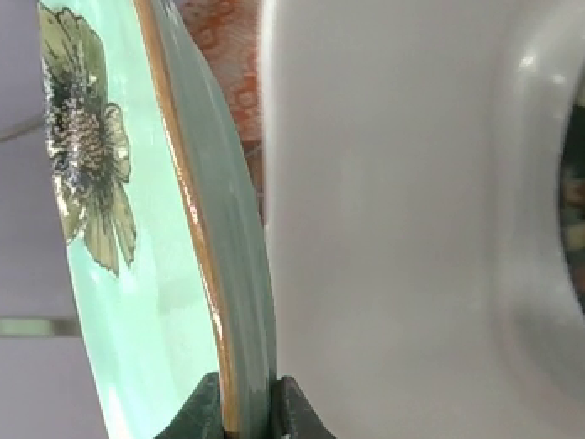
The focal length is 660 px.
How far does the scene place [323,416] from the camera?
28.6cm

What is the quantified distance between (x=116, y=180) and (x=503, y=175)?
8.61 inches

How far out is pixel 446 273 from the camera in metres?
0.333

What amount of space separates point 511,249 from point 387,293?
77mm

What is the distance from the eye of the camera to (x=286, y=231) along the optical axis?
0.322 m

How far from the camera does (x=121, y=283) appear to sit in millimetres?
217

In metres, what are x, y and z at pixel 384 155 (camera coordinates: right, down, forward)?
(0.045, -0.031, 0.336)

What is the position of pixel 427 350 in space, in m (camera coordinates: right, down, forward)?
(0.065, 0.064, 0.318)

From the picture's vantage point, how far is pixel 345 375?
0.297 metres

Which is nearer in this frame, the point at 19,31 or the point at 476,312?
the point at 476,312

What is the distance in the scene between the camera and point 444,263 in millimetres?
333

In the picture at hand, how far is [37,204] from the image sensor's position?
30.16 inches

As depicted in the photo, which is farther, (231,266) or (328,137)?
(328,137)

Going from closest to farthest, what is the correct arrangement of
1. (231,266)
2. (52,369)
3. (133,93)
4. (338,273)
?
1. (231,266)
2. (133,93)
3. (338,273)
4. (52,369)

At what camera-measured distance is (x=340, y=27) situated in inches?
12.87

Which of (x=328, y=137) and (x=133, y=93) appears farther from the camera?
(x=328, y=137)

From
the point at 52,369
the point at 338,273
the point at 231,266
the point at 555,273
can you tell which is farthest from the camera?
the point at 52,369

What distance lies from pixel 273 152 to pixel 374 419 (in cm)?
13.7

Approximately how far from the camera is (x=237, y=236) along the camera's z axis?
0.127m

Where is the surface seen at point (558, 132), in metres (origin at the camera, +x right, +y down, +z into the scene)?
(0.133, -0.043, 0.345)

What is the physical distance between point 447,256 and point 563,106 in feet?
0.308

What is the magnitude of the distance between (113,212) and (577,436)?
245mm

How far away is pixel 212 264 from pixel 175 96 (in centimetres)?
3.0
